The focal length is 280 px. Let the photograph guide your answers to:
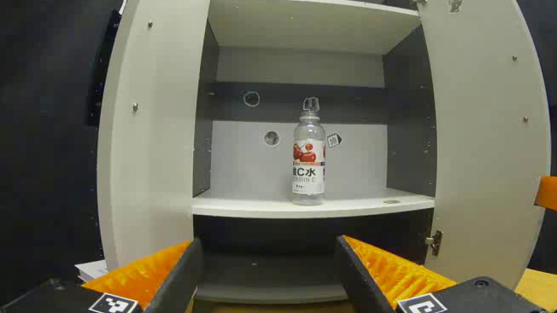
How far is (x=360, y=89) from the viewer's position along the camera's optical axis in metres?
0.695

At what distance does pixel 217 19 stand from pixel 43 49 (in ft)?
1.991

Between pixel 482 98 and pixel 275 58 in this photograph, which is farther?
pixel 275 58

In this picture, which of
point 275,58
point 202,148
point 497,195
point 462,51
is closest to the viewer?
point 497,195

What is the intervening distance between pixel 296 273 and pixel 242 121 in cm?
43.9

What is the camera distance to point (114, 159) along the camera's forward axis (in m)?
0.180

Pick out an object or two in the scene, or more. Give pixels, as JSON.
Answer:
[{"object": "clear bottle", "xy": [308, 156]}]

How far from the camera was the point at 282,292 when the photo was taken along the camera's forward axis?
1.553 ft

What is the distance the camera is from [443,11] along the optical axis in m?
0.378

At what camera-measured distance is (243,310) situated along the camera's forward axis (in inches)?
20.97

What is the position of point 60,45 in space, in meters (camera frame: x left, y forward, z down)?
(0.734, 0.621, -0.388)

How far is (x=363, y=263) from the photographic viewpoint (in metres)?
0.126

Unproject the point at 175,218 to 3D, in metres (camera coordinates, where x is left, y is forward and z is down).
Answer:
(0.133, 0.333, 0.096)

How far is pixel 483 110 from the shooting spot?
0.327 meters

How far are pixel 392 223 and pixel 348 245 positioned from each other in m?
0.561

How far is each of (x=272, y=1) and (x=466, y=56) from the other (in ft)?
1.246

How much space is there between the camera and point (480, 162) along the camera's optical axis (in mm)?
339

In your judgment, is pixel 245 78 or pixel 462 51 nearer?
pixel 462 51
